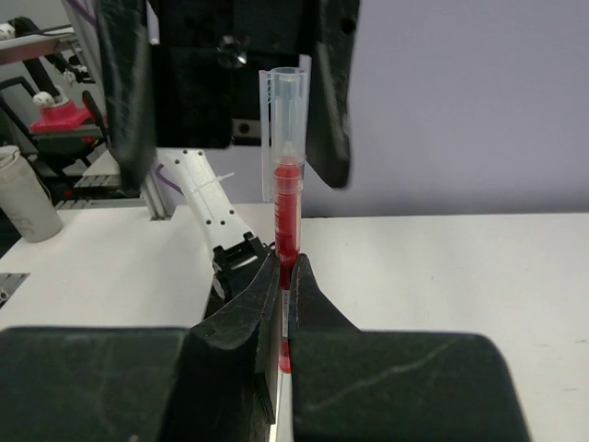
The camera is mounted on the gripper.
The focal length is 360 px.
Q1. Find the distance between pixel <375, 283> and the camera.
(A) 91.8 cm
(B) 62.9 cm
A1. B

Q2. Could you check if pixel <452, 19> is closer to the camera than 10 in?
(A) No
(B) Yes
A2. A

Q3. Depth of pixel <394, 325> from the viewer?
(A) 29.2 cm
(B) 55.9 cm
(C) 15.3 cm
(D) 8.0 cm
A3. B

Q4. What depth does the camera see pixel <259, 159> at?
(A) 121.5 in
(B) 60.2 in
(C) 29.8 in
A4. C

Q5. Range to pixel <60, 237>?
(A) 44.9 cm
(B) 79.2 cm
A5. B

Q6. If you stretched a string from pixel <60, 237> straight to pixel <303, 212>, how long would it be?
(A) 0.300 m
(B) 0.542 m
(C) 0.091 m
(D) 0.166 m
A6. B

